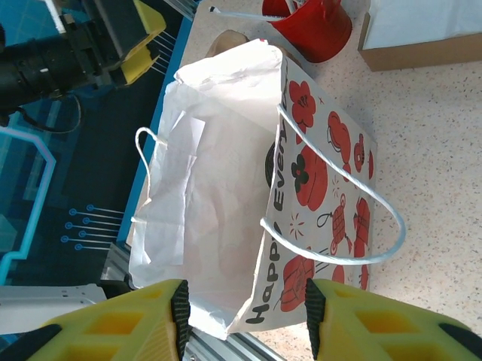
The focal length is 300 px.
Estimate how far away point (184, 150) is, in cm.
30.2
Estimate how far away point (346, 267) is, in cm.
30.4
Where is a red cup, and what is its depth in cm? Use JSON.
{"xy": [317, 29], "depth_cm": 43.1}
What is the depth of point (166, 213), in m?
0.286
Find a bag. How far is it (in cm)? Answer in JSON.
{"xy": [198, 232], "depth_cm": 31.4}
